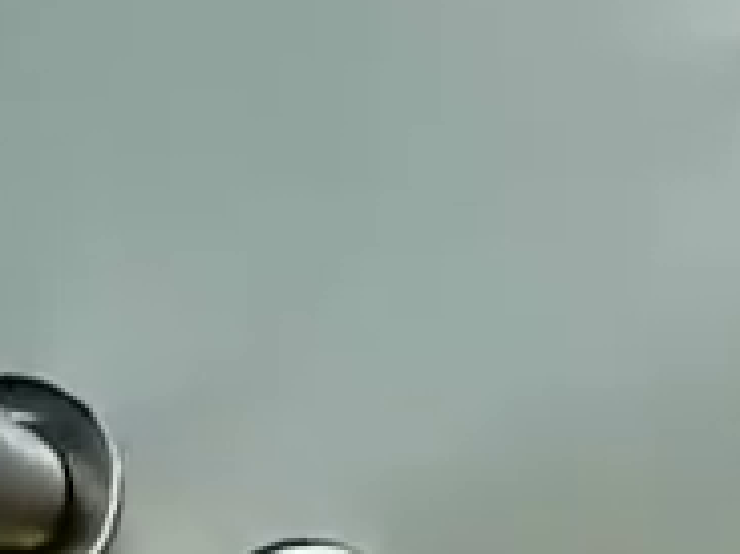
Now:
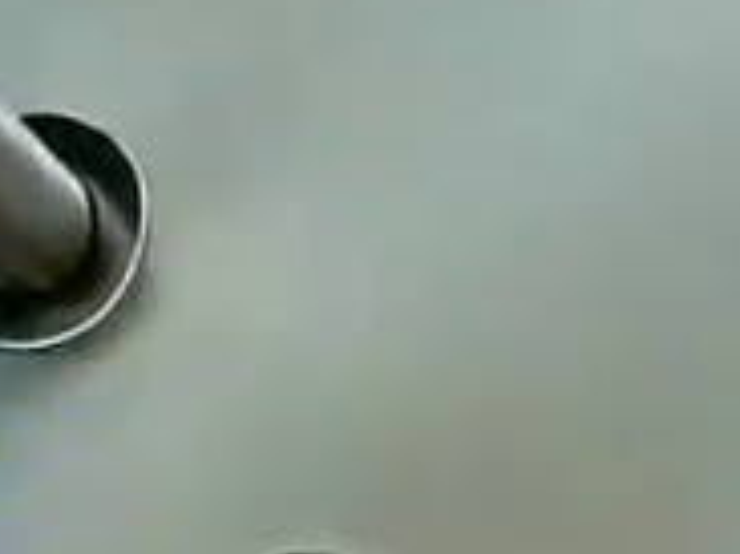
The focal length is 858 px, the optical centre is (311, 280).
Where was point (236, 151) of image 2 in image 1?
[216, 441]
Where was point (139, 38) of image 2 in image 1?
[143, 303]
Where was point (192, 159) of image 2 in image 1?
[172, 440]
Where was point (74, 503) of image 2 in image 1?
out of view
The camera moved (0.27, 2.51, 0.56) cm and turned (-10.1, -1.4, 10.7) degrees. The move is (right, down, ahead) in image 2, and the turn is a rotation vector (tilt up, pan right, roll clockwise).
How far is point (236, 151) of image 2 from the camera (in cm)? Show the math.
Same point in image 1: (216, 441)
Lens distortion: small
Without the rotation = (216, 441) rotated by (10.1, 1.4, -10.7) degrees = (256, 301)
Disparity in y = 301 − 151 = 150 px
Pixels from centre = 301 − 280 = 21 px
Depth = (focal length × move down − pixels from centre × move ahead) / disparity = (858 × 2.51 − 21 × 0.56) / 150 = (2153.58 − 11.76) / 150 = 2141.82 / 150 = 14.3 cm
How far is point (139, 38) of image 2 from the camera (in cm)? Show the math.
Same point in image 1: (143, 303)
Lens distortion: too large to triangulate
Depth by eye ≈ 14.3 cm
